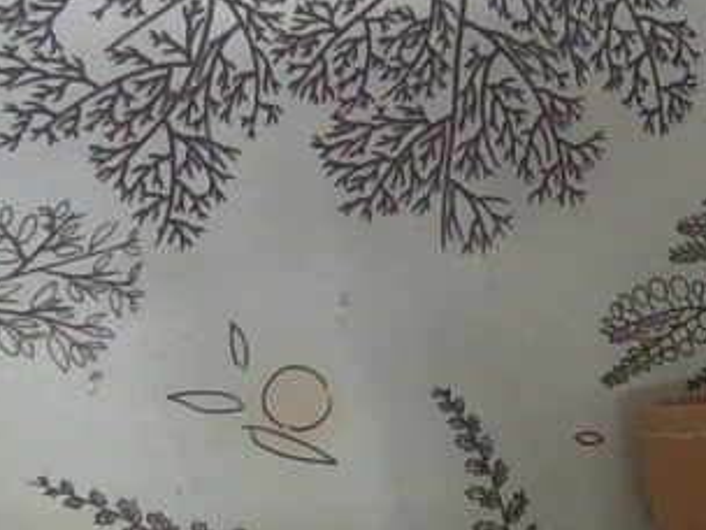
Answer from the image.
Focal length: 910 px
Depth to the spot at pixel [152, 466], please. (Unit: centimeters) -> 9.9 cm
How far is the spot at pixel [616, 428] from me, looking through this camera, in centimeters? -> 10.3 cm
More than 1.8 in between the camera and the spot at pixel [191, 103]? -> yes
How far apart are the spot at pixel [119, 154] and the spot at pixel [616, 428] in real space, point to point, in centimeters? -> 6.4 cm
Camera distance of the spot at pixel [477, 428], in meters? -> 0.102 m
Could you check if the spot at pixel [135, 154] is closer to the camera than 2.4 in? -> no
